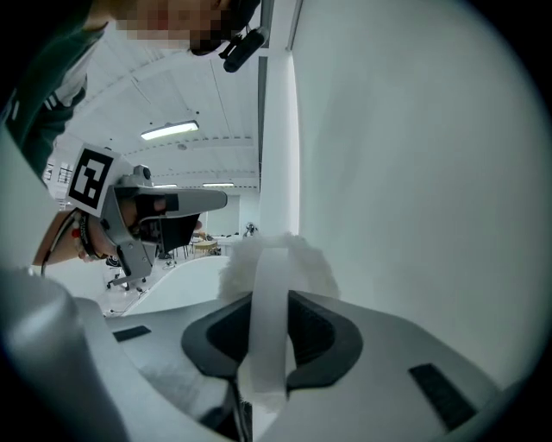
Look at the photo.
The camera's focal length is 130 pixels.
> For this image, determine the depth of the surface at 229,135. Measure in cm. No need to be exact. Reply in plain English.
The surface at 229,135 is at a depth of 218 cm.
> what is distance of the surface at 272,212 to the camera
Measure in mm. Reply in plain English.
Looking through the camera, the surface at 272,212 is about 567 mm away.
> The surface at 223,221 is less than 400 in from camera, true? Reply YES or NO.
YES
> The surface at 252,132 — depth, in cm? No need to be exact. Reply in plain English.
The distance between the lens and the surface at 252,132 is 214 cm.
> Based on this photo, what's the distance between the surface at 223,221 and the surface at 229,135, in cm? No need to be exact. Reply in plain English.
As the crow flies, the surface at 223,221 to the surface at 229,135 is 327 cm.
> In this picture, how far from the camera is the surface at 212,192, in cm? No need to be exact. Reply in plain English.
The z-distance from the camera to the surface at 212,192 is 15 cm.
